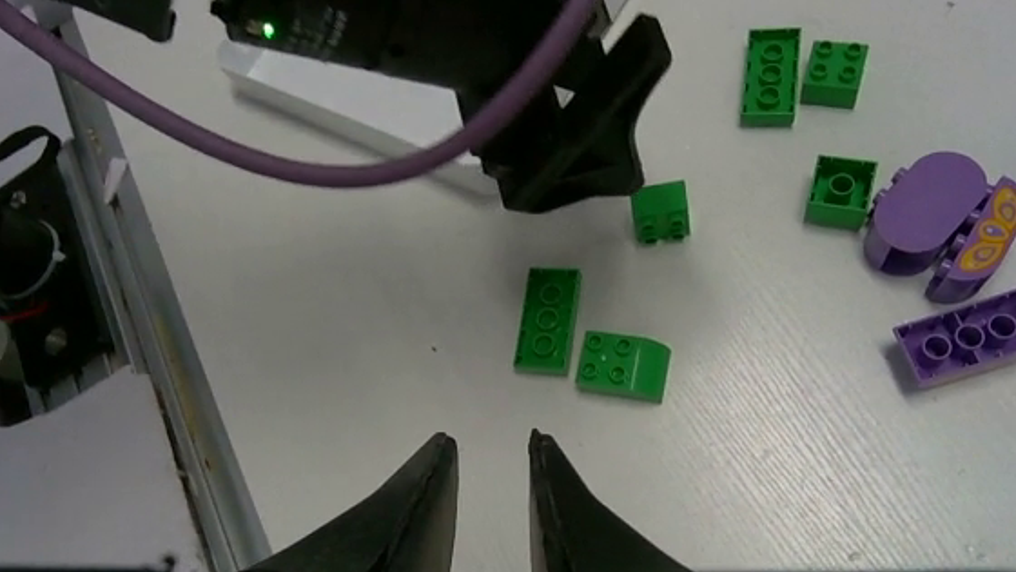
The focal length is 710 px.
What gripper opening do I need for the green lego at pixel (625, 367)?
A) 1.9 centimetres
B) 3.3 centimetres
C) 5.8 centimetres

B)

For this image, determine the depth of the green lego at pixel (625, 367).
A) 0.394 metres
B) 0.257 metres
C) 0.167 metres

A)

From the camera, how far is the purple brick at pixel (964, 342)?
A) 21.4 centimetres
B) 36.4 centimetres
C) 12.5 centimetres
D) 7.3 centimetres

B)

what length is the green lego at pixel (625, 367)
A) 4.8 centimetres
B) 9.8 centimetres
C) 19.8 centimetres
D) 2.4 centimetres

A)

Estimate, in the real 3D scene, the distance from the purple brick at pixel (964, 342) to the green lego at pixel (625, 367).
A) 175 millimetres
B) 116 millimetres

A)

